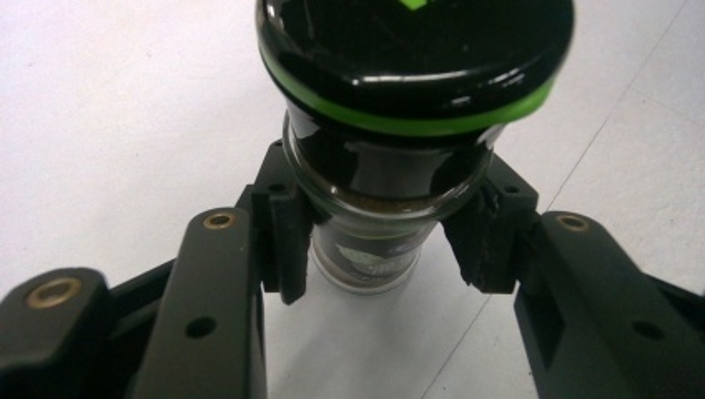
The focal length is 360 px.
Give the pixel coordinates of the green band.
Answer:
(416, 125)

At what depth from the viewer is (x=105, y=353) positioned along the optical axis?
0.045 meters

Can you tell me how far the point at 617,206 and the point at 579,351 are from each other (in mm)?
144

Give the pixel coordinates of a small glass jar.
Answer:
(391, 206)

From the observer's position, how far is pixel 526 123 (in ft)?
0.559

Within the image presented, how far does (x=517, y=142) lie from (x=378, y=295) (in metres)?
0.096

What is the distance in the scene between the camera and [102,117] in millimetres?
163

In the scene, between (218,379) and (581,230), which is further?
(581,230)

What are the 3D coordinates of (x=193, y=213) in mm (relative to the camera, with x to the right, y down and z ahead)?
(-64, 6, 146)

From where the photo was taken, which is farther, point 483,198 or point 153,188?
point 153,188

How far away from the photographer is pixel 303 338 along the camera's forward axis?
12.8 cm

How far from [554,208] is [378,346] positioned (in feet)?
0.309

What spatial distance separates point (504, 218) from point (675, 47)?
21.8 cm

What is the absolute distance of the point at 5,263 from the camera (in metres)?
0.135

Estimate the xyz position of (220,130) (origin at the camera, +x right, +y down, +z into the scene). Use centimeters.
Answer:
(-6.0, -3.1, 16.3)

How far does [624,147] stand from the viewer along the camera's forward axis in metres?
0.167

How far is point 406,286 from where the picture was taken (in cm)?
13.7

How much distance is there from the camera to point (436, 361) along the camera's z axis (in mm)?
126
